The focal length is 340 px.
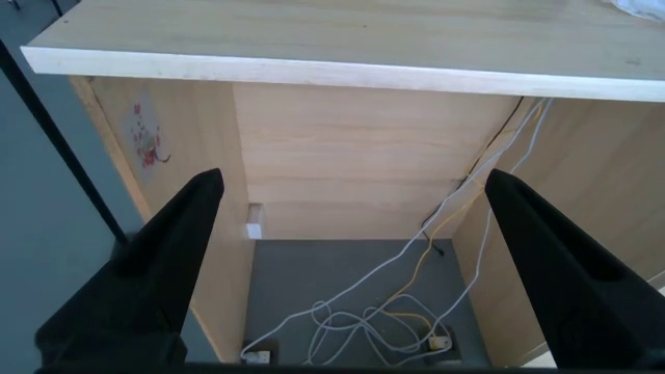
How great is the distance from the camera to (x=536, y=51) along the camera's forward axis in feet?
0.909

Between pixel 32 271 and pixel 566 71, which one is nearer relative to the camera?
pixel 566 71

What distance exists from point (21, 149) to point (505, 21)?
5.648ft

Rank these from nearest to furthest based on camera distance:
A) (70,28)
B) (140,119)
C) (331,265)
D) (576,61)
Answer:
(70,28) → (576,61) → (140,119) → (331,265)

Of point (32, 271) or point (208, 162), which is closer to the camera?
point (208, 162)

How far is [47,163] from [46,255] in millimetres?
419

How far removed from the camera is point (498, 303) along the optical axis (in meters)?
1.056

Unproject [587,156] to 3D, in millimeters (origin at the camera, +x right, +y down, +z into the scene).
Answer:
(541, -80, 751)

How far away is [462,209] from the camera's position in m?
1.208

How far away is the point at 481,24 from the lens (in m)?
0.315

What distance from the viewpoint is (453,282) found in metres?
1.236

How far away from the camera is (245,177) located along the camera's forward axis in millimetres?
1025

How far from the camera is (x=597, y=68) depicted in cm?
26.1

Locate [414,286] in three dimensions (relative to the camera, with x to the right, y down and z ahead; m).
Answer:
(0.272, 0.321, 1.213)

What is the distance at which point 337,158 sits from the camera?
3.268ft

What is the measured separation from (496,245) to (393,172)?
38.5 cm

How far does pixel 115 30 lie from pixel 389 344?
3.534 ft

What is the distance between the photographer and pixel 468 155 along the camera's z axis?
1025 millimetres

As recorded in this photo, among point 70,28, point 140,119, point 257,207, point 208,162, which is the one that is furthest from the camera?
point 257,207

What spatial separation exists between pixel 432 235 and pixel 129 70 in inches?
47.91

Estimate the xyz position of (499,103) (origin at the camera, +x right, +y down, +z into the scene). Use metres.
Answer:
(0.418, -0.231, 0.893)

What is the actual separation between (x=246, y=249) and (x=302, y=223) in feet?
0.716

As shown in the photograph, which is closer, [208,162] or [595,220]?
[208,162]
